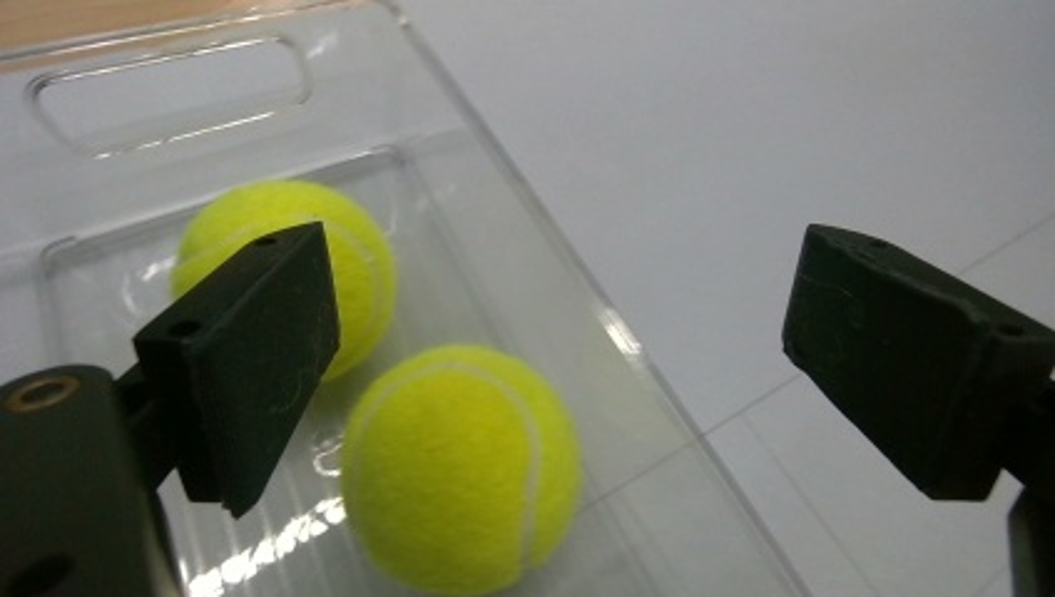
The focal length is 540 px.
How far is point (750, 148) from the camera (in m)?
0.290
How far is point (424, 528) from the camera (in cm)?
12.7
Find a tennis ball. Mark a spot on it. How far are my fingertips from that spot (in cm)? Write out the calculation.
Where the fingertips would meet: at (551, 275), depth ≈ 10.8 cm
Tennis ball: at (459, 456), depth ≈ 12.9 cm
Ahead = object depth - fingertip depth = 12.9 - 10.8 = 2.1 cm
Right of the fingertips ≈ -2.1 cm
Down from the fingertips ≈ 4.2 cm
Total distance = sqrt(ahead^2 + right^2 + down^2) = sqrt(2.1^2 + (-2.1)^2 + 4.2^2) = 5.1 cm
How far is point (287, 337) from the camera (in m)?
0.081
